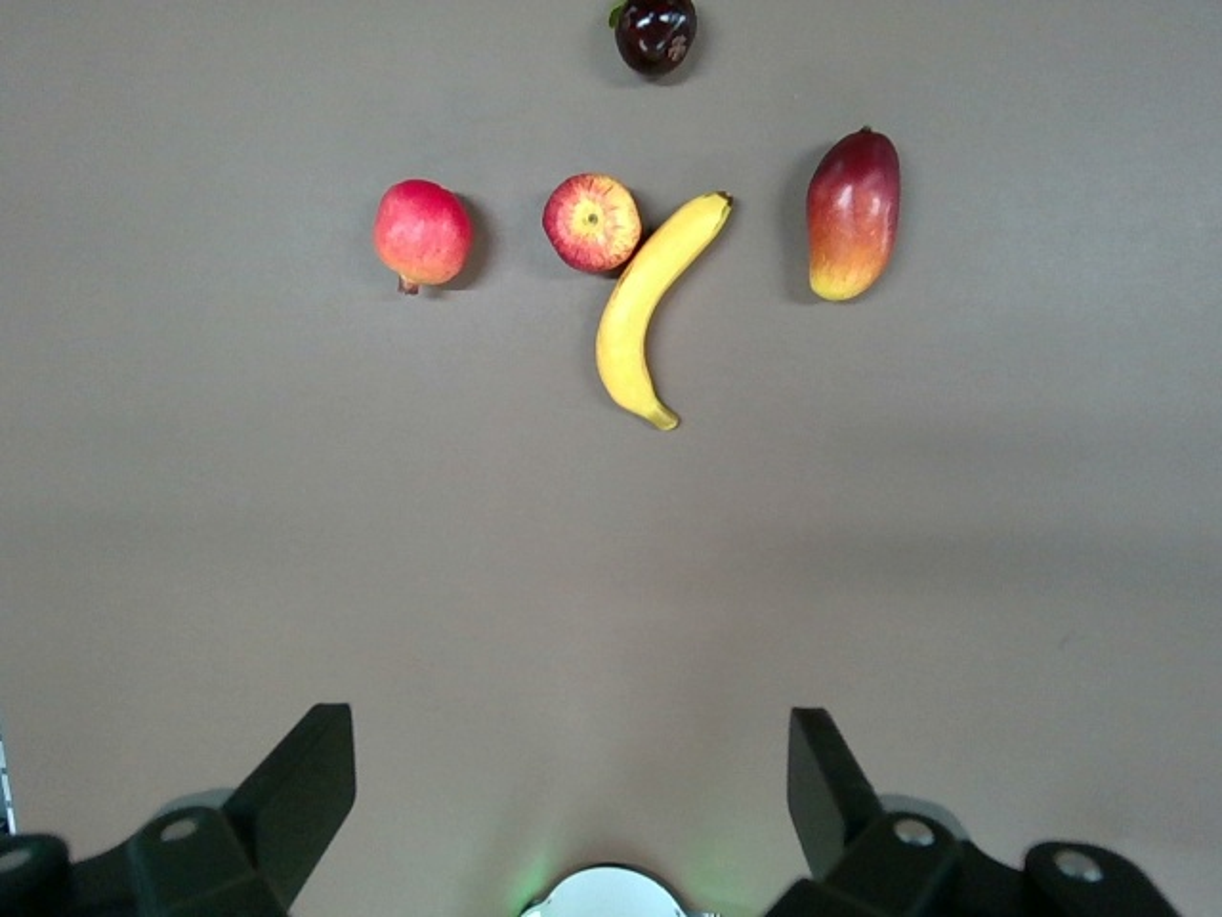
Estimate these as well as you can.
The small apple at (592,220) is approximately 7.3 centimetres in width.
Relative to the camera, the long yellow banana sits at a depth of 56.8 centimetres.
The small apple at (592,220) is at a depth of 54.9 centimetres.
